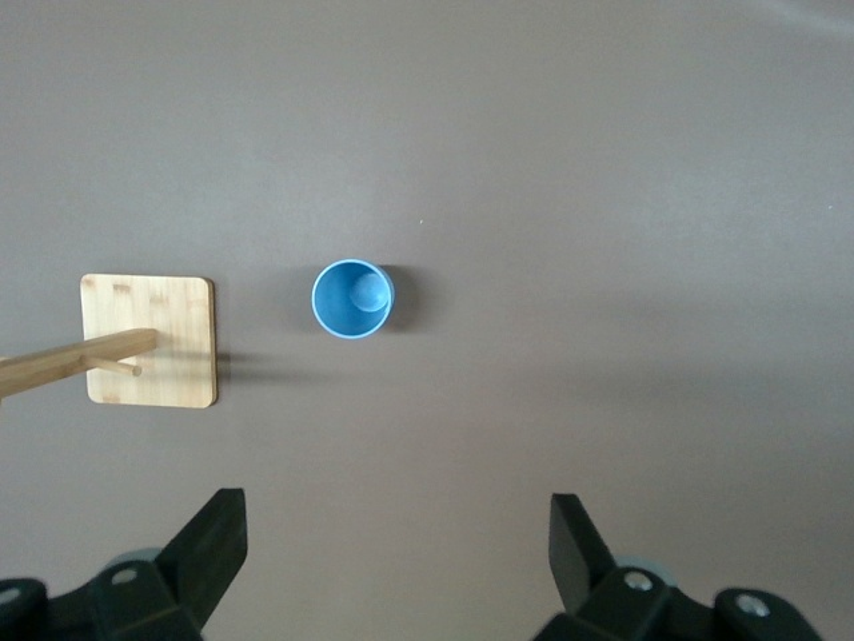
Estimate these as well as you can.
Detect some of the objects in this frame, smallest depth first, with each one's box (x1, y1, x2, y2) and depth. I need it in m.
1. wooden mug rack: [0, 274, 218, 409]; 0.601 m
2. blue plastic cup: [312, 259, 395, 339]; 0.612 m

